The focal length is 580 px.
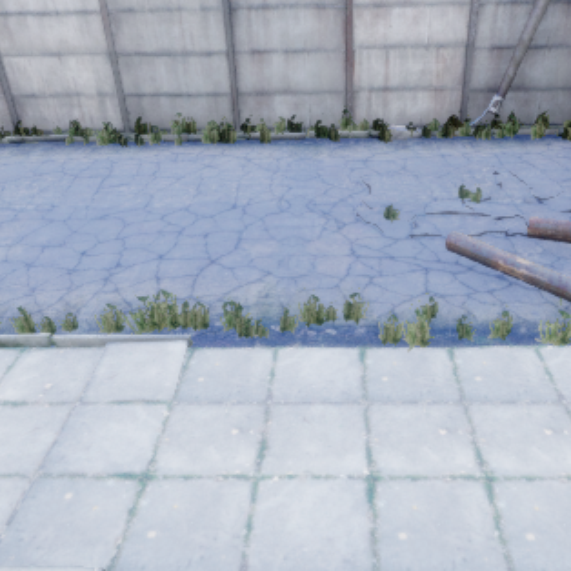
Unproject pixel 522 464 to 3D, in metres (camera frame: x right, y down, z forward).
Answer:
(2.14, 1.61, 4.99)

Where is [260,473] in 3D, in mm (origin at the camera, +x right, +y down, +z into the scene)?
(-202, 1689, 5107)

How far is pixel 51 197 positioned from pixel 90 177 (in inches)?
47.6

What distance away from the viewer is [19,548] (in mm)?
4596

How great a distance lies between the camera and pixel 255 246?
9300 mm

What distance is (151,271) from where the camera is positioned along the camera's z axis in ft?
28.6

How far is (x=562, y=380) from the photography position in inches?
235

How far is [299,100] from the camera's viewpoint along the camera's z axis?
1514 cm

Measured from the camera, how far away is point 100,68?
15164 millimetres

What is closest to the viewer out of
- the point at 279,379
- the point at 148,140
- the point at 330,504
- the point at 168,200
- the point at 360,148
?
the point at 330,504

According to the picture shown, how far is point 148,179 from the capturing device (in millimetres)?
12446

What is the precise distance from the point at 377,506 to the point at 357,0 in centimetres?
1261

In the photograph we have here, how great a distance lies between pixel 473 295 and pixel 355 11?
9269mm

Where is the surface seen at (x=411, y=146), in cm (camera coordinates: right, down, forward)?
(302, -322, 1373)

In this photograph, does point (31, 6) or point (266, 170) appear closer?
point (266, 170)

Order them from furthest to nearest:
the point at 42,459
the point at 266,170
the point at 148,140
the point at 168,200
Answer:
the point at 148,140 → the point at 266,170 → the point at 168,200 → the point at 42,459

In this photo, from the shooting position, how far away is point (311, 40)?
14.5m

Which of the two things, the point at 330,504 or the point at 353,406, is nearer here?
the point at 330,504

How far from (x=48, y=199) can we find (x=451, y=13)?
9.99 m

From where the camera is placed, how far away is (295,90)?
592 inches

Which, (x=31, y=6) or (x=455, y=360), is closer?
(x=455, y=360)

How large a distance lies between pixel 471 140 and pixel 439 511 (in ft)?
36.8

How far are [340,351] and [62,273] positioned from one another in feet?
14.9
